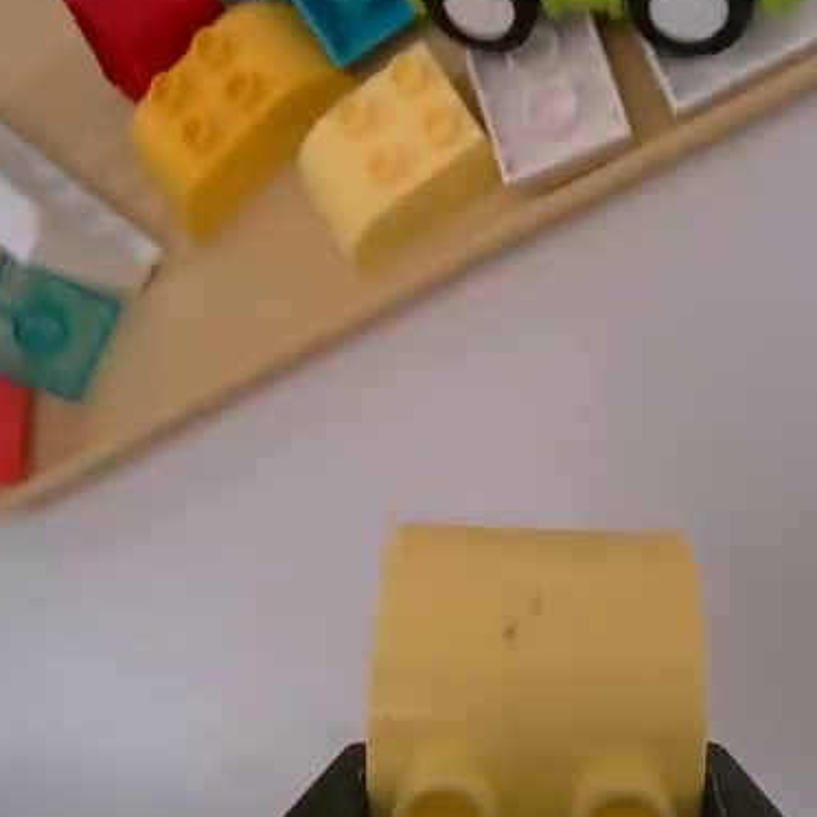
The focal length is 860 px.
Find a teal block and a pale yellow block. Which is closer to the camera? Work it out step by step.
Teal block: pixel (42, 327), depth ≈ 24.0 cm
Pale yellow block: pixel (397, 158), depth ≈ 20.2 cm
Compare the depths: 20.2 < 24.0
Closer: pale yellow block
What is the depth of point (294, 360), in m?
0.23
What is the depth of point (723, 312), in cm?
20.0
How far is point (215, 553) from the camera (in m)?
0.23
